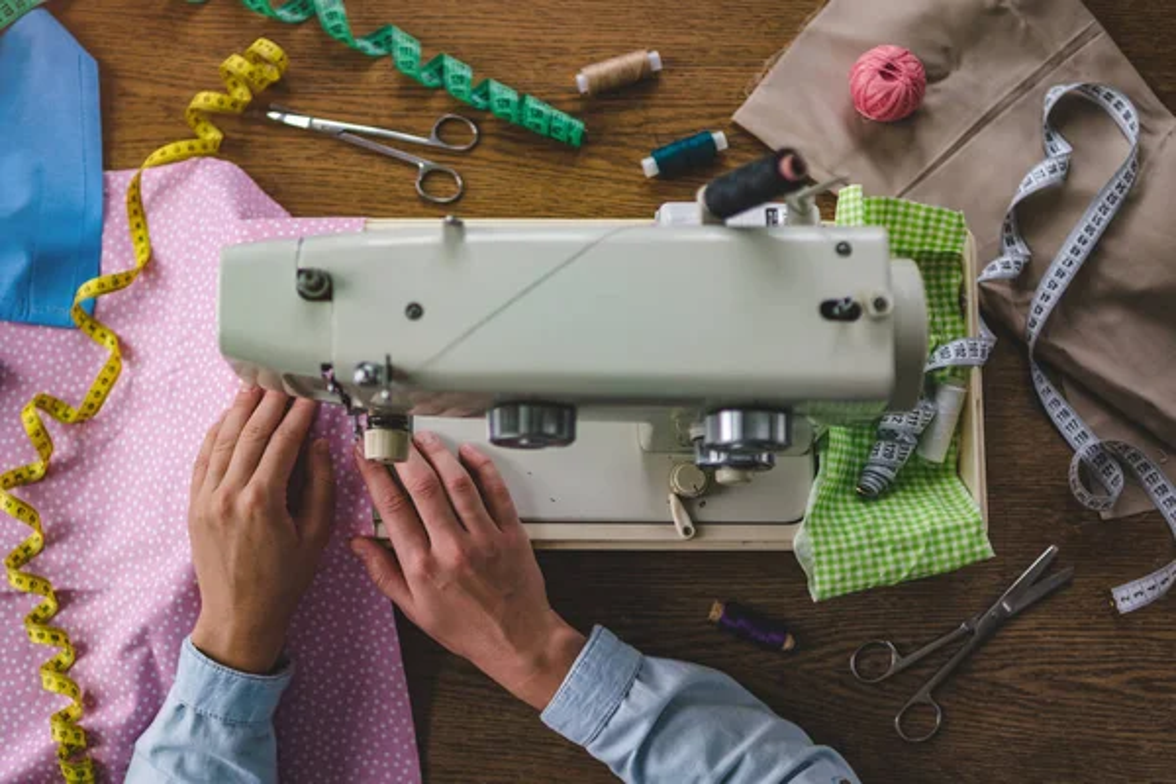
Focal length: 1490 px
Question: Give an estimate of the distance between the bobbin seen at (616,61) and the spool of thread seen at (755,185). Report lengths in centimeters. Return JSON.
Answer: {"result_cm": 31.9}

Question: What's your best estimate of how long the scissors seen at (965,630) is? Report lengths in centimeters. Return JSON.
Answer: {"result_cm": 15.6}

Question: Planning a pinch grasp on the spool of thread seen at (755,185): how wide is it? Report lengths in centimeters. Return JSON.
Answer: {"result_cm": 2.0}

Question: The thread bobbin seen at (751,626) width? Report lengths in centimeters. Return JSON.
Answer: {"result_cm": 1.9}

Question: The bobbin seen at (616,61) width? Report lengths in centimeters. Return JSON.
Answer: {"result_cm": 2.1}

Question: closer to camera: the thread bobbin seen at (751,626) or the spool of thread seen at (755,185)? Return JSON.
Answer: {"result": "spool of thread"}

